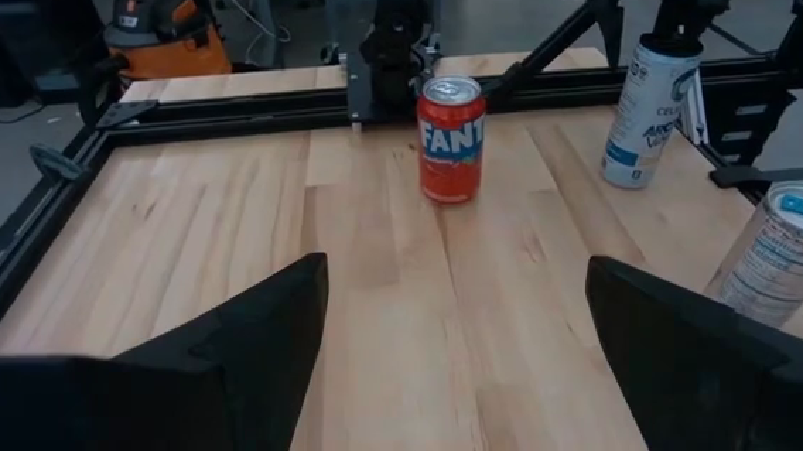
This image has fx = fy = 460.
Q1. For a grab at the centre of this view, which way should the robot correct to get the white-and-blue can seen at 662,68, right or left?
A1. Right.

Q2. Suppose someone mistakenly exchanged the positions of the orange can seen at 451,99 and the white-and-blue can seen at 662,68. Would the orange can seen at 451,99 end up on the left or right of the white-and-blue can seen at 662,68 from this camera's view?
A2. Right.

